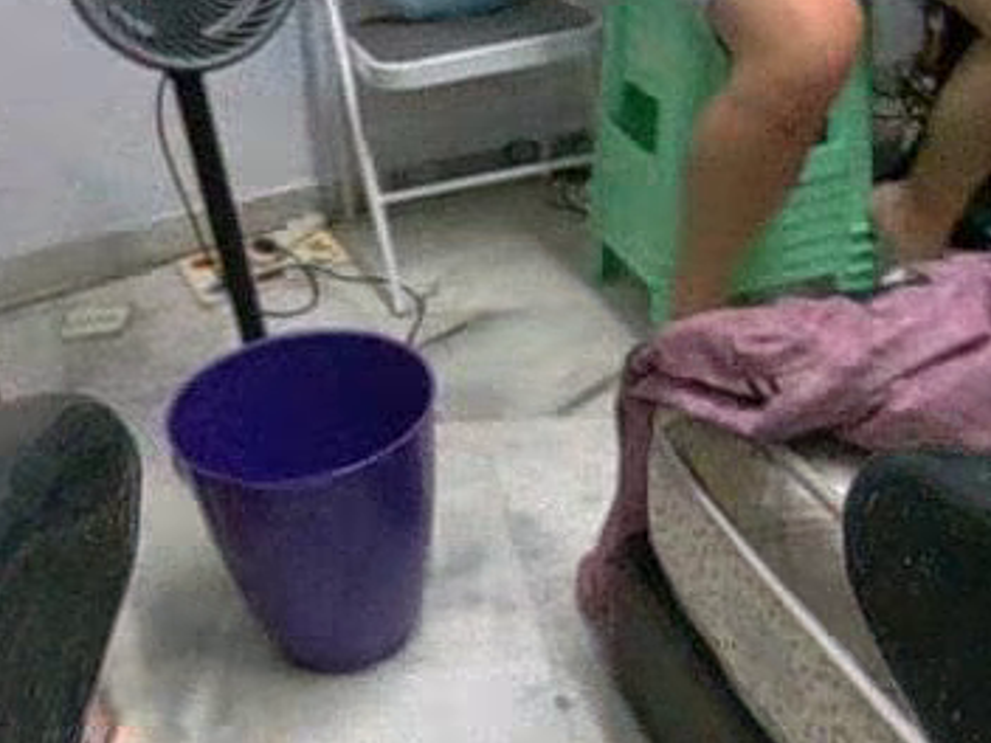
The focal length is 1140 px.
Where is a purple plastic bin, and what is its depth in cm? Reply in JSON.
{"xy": [282, 488], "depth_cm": 96.9}
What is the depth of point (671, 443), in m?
0.870
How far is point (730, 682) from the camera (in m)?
0.869
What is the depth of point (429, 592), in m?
1.245
